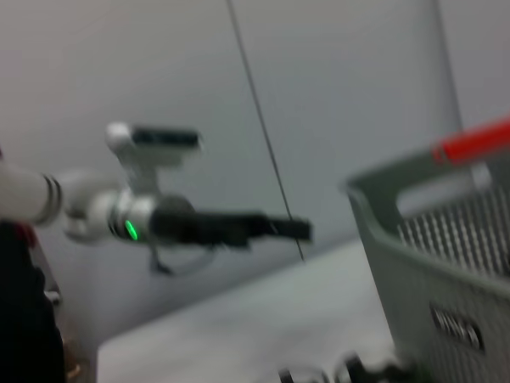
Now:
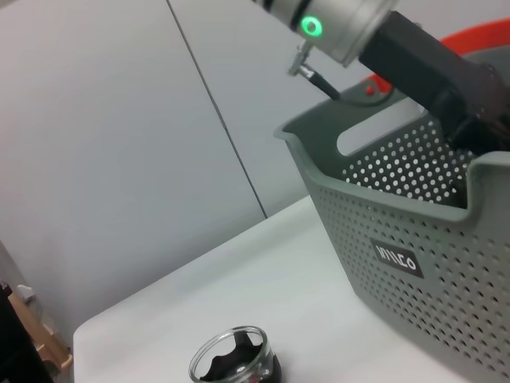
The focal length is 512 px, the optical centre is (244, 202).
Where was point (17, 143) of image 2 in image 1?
[69, 151]
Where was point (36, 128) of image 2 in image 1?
[89, 139]
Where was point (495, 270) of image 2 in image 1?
out of view
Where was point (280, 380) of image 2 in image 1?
out of view
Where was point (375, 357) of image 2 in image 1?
out of view
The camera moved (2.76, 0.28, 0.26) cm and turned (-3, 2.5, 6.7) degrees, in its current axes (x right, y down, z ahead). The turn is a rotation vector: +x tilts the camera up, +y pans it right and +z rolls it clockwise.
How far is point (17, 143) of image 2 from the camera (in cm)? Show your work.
In image 1: (69, 151)
Lens distortion: small
With the camera's turn undone = (69, 151) rotated by (3, -2.5, -6.7) degrees = (36, 145)
Shift in x = 36 - 17 = 19 px
Pixels from centre = 36 - 244 = -208 px
Depth = (focal length × move right - pixels from centre × move ahead) / shift = (512 × 2.76 - (-208) × 0.26) / 19 = (1413.12 - (-54.08)) / 19 = 1467.2 / 19 = 77.2 cm
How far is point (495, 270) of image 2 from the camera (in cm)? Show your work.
In image 1: out of view, so can't triangulate
Depth by eye ≈ 26.9 cm
